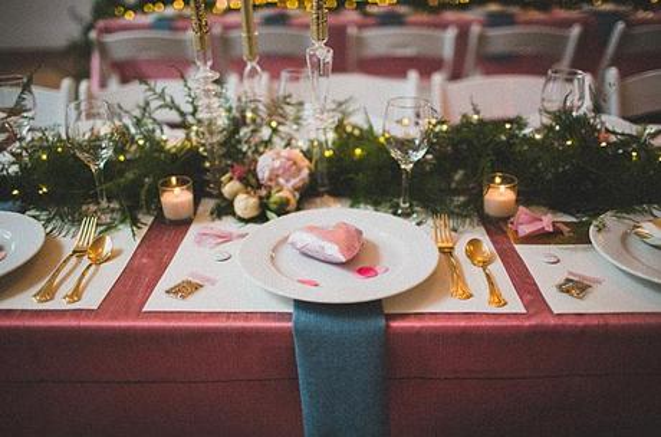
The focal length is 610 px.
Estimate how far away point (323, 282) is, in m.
1.03
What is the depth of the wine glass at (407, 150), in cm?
111.6
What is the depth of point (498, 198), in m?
1.20
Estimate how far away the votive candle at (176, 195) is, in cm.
120.6
